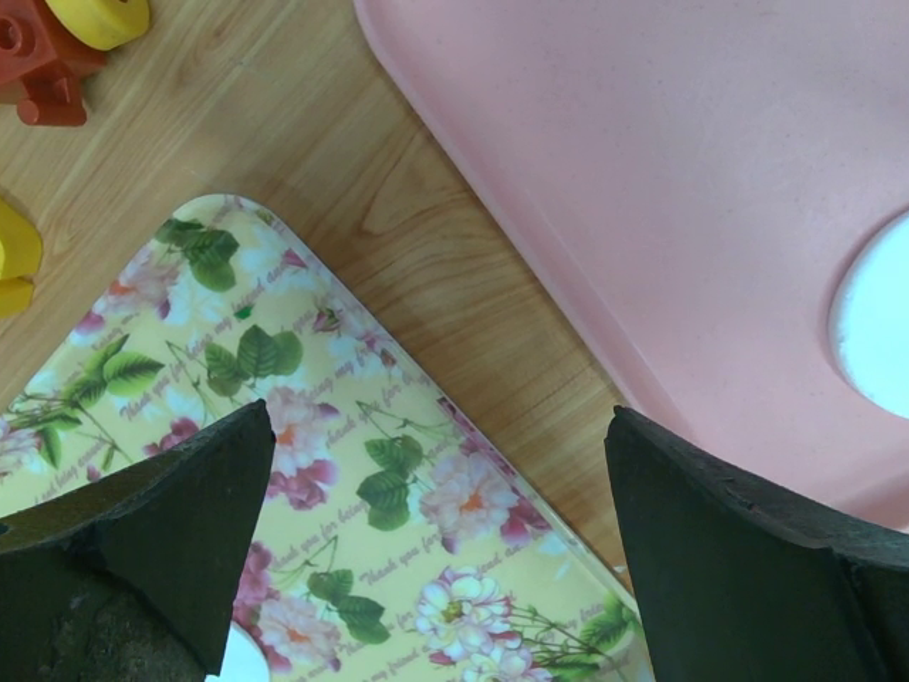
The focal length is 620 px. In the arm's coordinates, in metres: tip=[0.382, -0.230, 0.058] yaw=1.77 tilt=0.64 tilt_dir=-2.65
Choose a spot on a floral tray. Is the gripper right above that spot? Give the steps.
Floral tray: pixel (422, 576)
Where the gripper would land: (467, 364)
Offset right in the picture ≈ -0.014 m
Offset up in the picture ≈ -0.079 m
Picture right, in the arm's axes = (cos(yaw), sin(yaw)) = (cos(1.77), sin(1.77)) = (-0.198, 0.980)
Picture up, in the arm's axes = (-sin(yaw), cos(yaw)) = (-0.980, -0.198)
Move = offset right * picture right + offset up * picture up = -0.014 * (-0.198, 0.980) + (-0.079) * (-0.980, -0.198) = (0.080, 0.002) m
New position = tip + move = (0.382, -0.230) + (0.080, 0.002) = (0.462, -0.228) m
Length of the move = sqrt(0.080^2 + 0.002^2) = 0.080 m
Lined up (within 0.02 m)? 0.080 >= 0.02, so no
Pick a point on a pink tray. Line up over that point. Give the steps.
Pink tray: pixel (690, 142)
Where the gripper would land: (467, 364)
Offset right in the picture ≈ 0.057 m
Offset up in the picture ≈ 0.066 m
Picture right, in the arm's axes = (cos(yaw), sin(yaw)) = (cos(1.77), sin(1.77)) = (-0.198, 0.980)
Picture up, in the arm's axes = (-sin(yaw), cos(yaw)) = (-0.980, -0.198)
Move = offset right * picture right + offset up * picture up = 0.057 * (-0.198, 0.980) + 0.066 * (-0.980, -0.198) = (-0.076, 0.043) m
New position = tip + move = (0.382, -0.230) + (-0.076, 0.043) = (0.306, -0.187) m
Length of the move = sqrt((-0.076)^2 + 0.043^2) = 0.087 m
Lined up already (within 0.02 m)? 0.087 >= 0.02, so no
